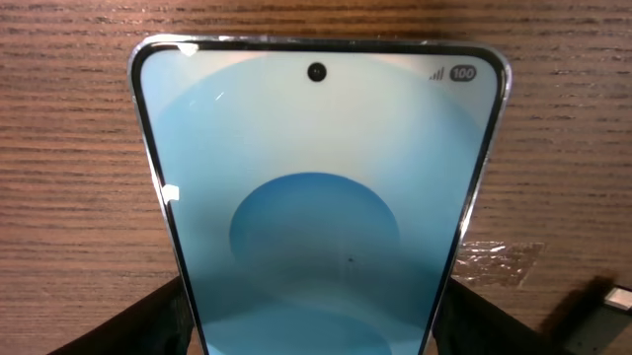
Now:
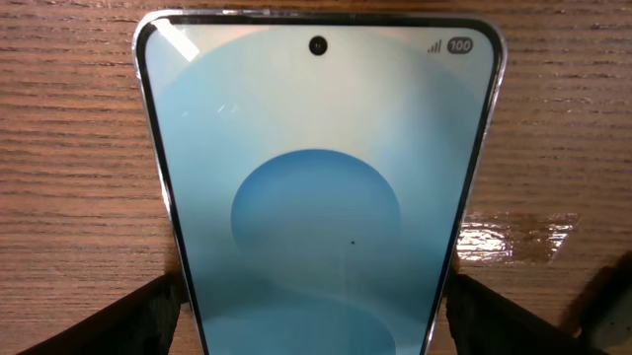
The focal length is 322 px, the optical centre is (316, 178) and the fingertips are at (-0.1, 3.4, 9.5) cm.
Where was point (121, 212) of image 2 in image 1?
[103, 241]
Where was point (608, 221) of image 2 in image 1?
[575, 249]
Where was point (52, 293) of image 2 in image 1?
[42, 311]
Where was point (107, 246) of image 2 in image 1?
[90, 270]
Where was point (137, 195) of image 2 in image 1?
[117, 226]
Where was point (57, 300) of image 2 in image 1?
[48, 317]
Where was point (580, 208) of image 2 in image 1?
[547, 238]
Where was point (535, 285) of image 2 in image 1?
[506, 306]
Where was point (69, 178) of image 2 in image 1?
[50, 211]
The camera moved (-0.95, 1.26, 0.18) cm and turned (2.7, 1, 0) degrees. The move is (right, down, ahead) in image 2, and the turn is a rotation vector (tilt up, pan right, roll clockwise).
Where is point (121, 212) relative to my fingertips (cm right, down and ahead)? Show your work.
Match in image 1: (103, 241)
Lens distortion: small
Without the rotation = (103, 241) rotated by (-2.7, -1, 0) degrees = (93, 258)
Shift in y = 258 - 212 = 46 px
Pixels from centre = 258 - 178 = 80 px
Depth = (focal length * move down - pixels from centre * move ahead) / shift = (322 * 1.26 - 80 * 0.18) / 46 = (405.72 - 14.4) / 46 = 391.32 / 46 = 8.5 cm
Right of the camera = (x - centre x) * depth / focal length = (121 - 316) * 8.5 / 322 = -5.1 cm
Down from the camera = (y - centre y) * depth / focal length = (212 - 178) * 8.5 / 322 = 0.9 cm
Offset = (right, down, depth) - fingertips = (-5.1, 0.9, 8.5) - (-0.1, 3.4, 9.5) = (-5.0, -2.5, -1.0) cm
Would closing now pinch that exact spot? no
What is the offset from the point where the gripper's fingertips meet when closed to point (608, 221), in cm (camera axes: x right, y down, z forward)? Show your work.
Match in image 1: (575, 249)
Lens distortion: small
Without the rotation = (575, 249) rotated by (-2.7, -1, 0) degrees = (569, 264)
Shift in y = 264 - 221 = 43 px
Pixels from centre = 264 - 178 = 86 px
Depth = (focal length * move down - pixels from centre * move ahead) / shift = (322 * 1.26 - 86 * 0.18) / 43 = (405.72 - 15.48) / 43 = 390.24 / 43 = 9.1 cm
Right of the camera ~ 8.4 cm
Down from the camera ~ 1.2 cm
Offset = (right, down, depth) - fingertips = (8.4, 1.2, 9.1) - (-0.1, 3.4, 9.5) = (8.5, -2.2, -0.4) cm
Would closing now pinch that exact spot? no
